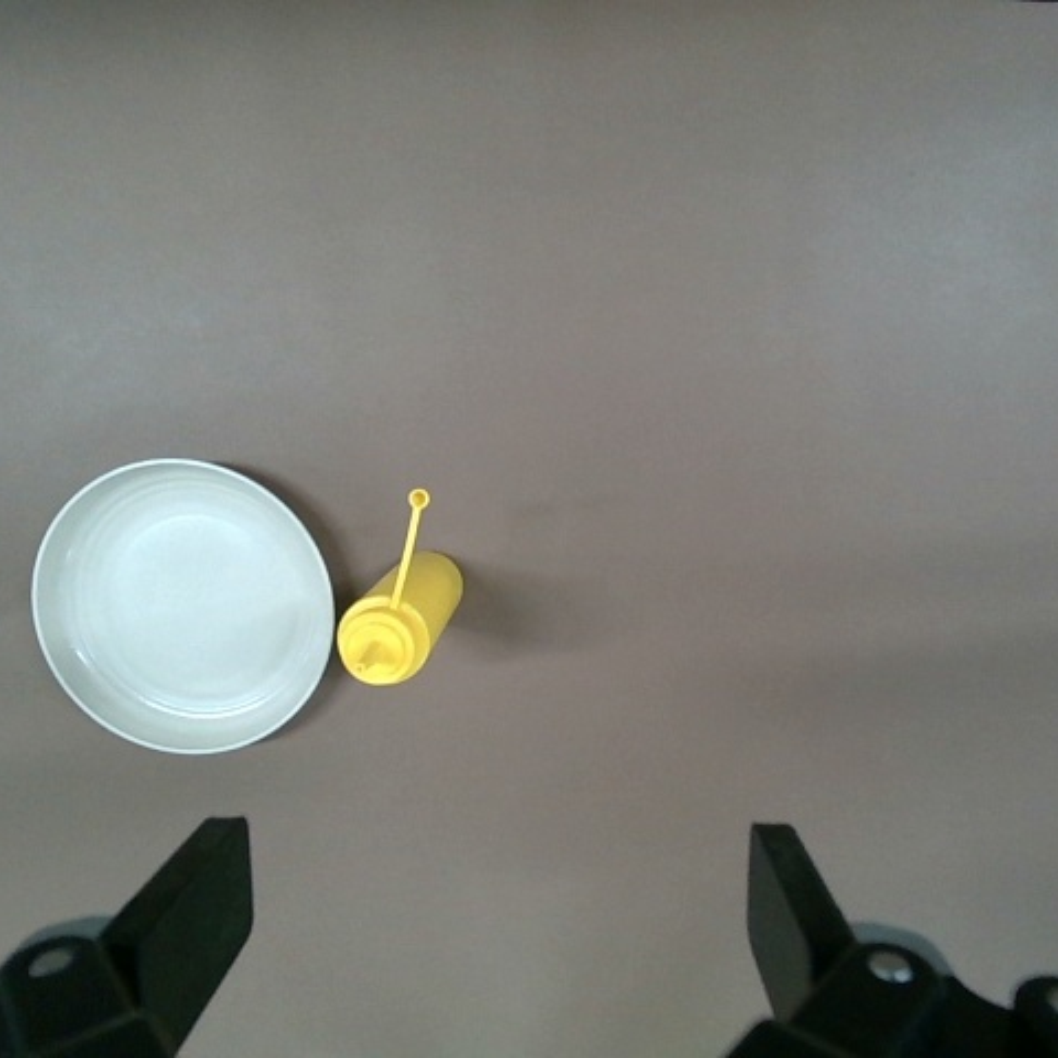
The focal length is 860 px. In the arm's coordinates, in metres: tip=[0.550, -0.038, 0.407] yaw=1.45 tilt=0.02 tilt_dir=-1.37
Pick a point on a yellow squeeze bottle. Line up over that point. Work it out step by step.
Yellow squeeze bottle: pixel (389, 633)
Where the gripper would land: (552, 547)
Offset right in the image ≈ -0.078 m
Offset up in the image ≈ -0.022 m
Image right, in the arm's axes = (cos(yaw), sin(yaw)) = (cos(1.45), sin(1.45)) = (0.121, 0.993)
Image up, in the arm's axes = (-sin(yaw), cos(yaw)) = (-0.993, 0.121)
Move = offset right × image right + offset up × image up = -0.078 × (0.121, 0.993) + (-0.022) × (-0.993, 0.121) = (0.012, -0.080) m
New position = tip + move = (0.550, -0.038) + (0.012, -0.080) = (0.562, -0.118) m
Length of the move = √(0.012² + (-0.080)²) = 0.081 m
Lined up before moving (within 0.02 m)? 0.081 ≥ 0.02, so no
